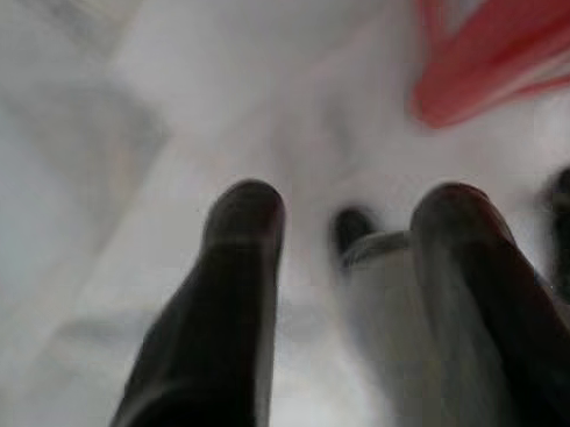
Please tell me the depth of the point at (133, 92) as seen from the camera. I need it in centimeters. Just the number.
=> 65.1
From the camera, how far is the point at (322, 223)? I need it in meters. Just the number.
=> 0.641
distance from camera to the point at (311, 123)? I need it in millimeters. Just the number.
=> 628
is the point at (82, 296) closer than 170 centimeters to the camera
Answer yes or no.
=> Yes
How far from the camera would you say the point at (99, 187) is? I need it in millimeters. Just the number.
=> 671
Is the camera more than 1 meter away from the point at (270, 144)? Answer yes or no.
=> No
